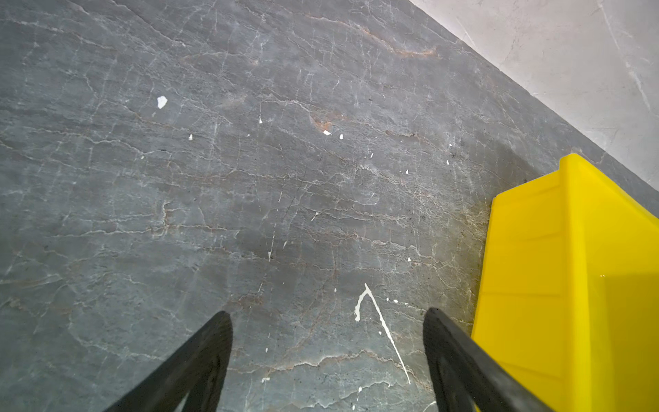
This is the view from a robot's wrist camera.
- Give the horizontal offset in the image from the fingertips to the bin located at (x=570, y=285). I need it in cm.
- right: 14.8 centimetres
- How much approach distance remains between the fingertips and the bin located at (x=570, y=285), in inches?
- approx. 1.5 inches
